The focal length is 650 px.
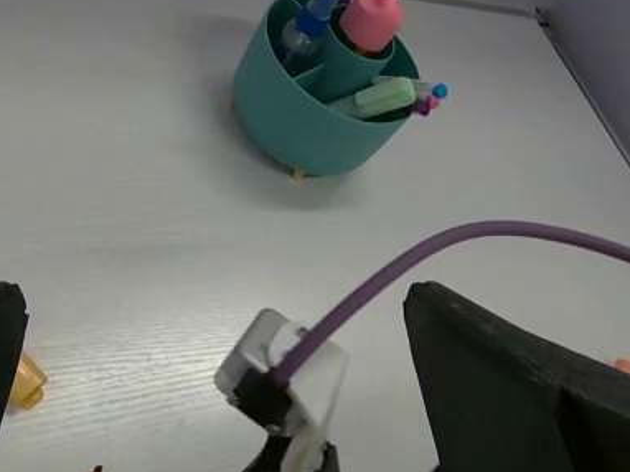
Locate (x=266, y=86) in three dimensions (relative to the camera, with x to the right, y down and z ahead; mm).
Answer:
(-39, -117, 505)

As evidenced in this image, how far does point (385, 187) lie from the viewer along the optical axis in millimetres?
618

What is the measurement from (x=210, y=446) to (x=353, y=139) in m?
0.26

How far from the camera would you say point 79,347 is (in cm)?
40.1

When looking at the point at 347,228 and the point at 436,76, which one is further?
the point at 436,76

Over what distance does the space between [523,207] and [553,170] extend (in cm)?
9.2

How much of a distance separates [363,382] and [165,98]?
0.931ft

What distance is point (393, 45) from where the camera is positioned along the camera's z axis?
1.733ft

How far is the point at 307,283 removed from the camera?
20.35 inches

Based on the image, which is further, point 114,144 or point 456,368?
point 114,144

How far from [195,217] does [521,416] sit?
0.42 m

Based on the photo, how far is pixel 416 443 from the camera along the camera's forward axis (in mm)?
492

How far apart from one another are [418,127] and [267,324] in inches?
18.26

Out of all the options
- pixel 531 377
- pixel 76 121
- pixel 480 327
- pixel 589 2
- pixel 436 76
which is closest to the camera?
pixel 531 377

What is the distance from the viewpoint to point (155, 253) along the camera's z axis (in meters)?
0.46

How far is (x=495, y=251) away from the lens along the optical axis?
2.122 ft

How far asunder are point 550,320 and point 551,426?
58.0cm

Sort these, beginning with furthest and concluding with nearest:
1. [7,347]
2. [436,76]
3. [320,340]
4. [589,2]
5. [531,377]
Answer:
[589,2]
[436,76]
[320,340]
[7,347]
[531,377]

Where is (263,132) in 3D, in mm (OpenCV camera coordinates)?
(-44, -85, 530)

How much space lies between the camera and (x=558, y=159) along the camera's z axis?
2.568 ft

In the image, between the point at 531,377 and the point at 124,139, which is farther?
the point at 124,139

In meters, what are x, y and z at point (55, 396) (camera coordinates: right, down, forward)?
(-0.158, 0.098, 0.379)

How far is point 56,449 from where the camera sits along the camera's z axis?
36.5cm
